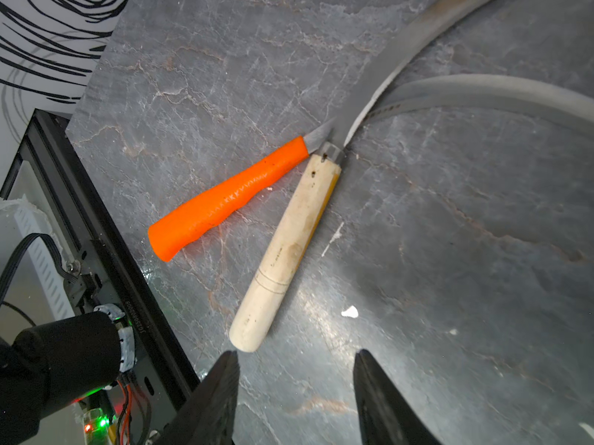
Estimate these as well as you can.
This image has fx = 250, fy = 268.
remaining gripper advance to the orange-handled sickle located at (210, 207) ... 4.3 inches
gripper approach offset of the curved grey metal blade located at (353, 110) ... 4.1 inches
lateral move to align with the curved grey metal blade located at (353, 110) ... right: 1.3 inches
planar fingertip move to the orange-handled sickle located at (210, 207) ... left: 2.6 inches / up: 0.5 inches
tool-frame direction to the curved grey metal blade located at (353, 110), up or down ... up
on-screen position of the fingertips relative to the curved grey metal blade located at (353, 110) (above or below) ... below
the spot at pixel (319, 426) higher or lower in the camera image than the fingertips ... lower
